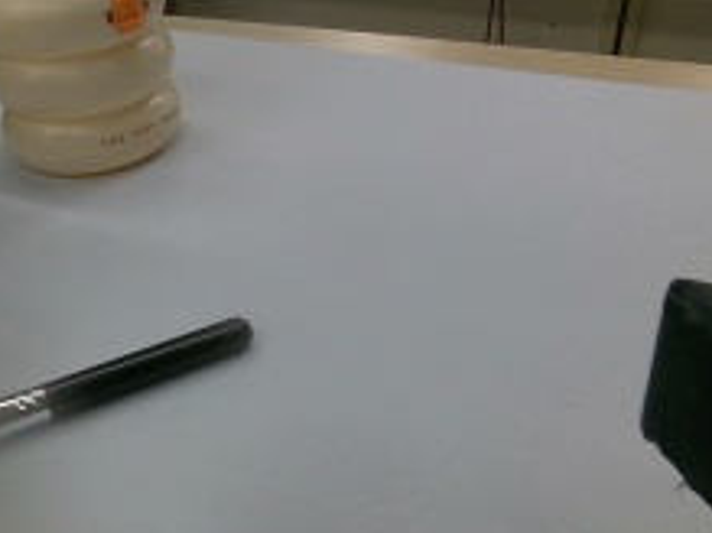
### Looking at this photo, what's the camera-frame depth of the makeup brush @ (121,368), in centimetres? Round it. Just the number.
23

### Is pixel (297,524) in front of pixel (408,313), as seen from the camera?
Yes

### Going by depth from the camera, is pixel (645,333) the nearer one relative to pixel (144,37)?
Yes

